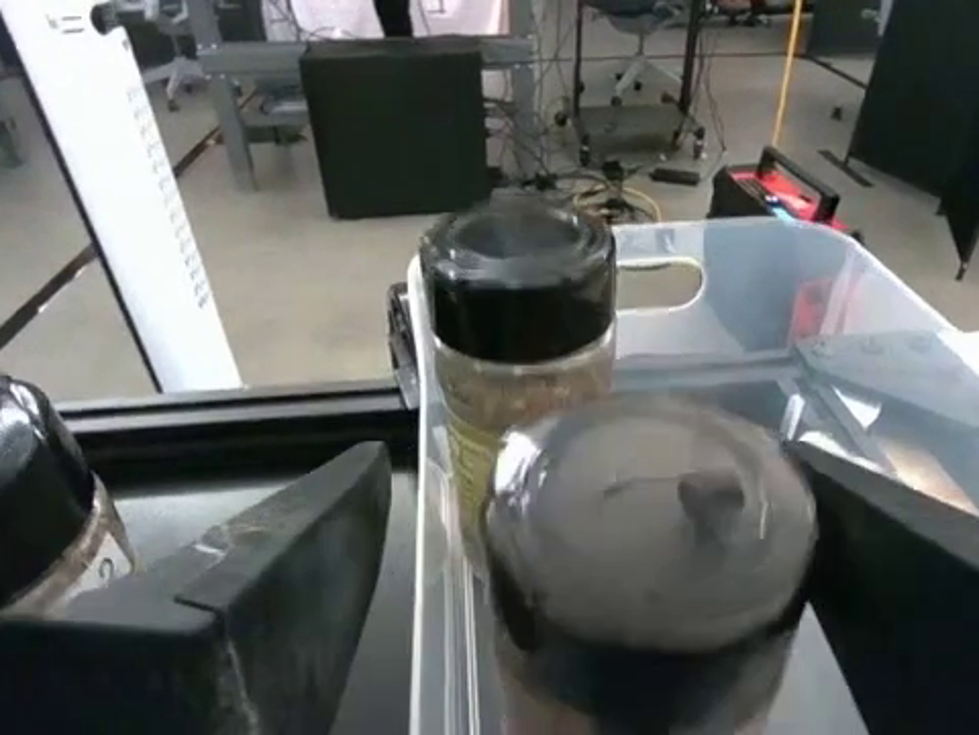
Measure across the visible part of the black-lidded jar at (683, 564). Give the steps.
True size ≈ 4.1 cm
Edges: (488, 564), (808, 564)
Size in the image = 808 - 488 = 320 px
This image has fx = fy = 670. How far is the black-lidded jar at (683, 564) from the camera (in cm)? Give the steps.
Depth = focal length * true size / size in the image = 670 * 4.1 / 320 = 8.6 cm
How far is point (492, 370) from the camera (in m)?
0.144
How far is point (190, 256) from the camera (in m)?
1.273
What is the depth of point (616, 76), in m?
3.558
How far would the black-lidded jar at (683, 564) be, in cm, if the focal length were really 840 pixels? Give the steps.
Depth = focal length * true size / size in the image = 840 * 4.1 / 320 = 10.8 cm
